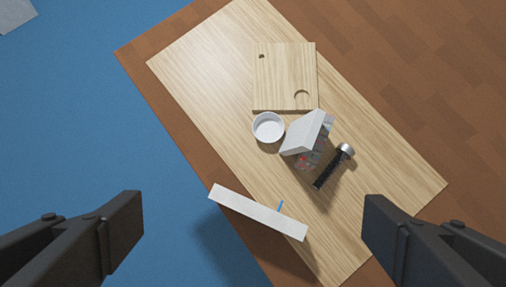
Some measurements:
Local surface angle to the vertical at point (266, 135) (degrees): 90°
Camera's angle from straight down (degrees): 13°
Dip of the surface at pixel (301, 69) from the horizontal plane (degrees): 0°
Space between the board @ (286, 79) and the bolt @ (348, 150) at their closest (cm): 9 centimetres
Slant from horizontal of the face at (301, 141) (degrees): 74°
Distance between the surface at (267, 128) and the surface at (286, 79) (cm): 12 centimetres
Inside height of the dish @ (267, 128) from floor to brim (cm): 2 centimetres
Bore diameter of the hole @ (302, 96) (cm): 4 centimetres
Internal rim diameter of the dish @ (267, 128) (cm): 7 centimetres
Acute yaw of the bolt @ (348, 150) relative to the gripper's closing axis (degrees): 50°
